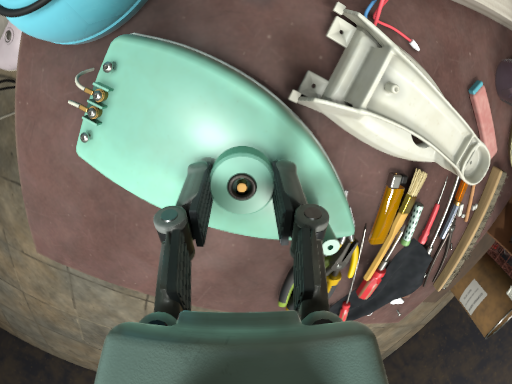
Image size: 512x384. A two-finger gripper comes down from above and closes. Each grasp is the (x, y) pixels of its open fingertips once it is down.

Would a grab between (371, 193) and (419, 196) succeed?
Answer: No

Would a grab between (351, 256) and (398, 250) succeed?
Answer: Yes

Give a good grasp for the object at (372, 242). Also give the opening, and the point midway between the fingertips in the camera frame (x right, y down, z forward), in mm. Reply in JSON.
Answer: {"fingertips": [[355, 235], [406, 230]], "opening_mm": 72, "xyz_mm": [140, 45, 246]}

